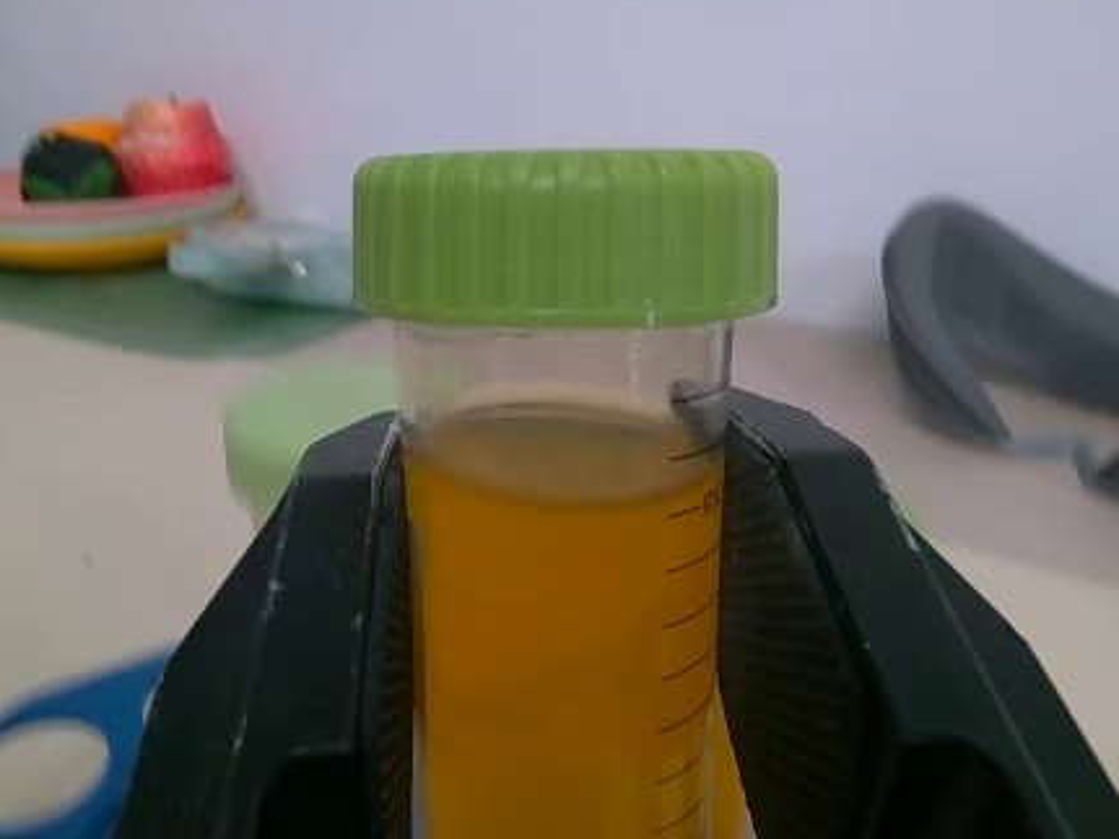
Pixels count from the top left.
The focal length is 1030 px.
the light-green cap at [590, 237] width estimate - 12 mm.
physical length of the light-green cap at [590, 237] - 32 mm.
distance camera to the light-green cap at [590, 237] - 70 mm.
